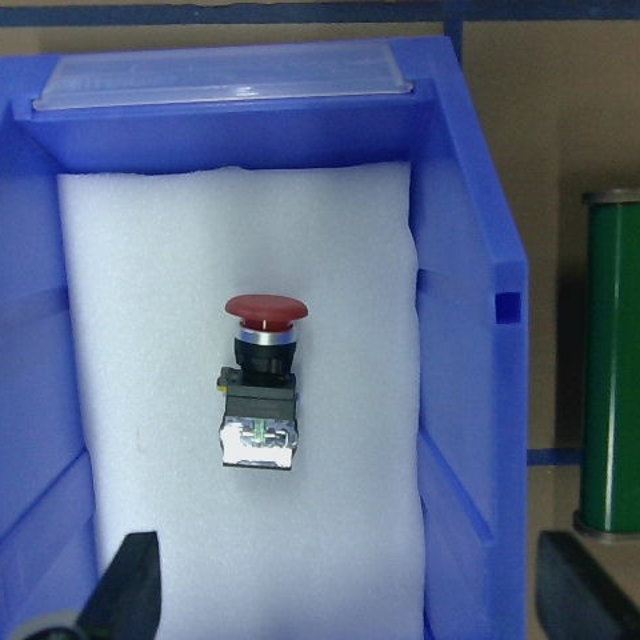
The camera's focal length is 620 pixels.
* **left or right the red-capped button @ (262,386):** left
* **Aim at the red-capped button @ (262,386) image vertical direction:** up
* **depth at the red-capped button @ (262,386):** 28 cm
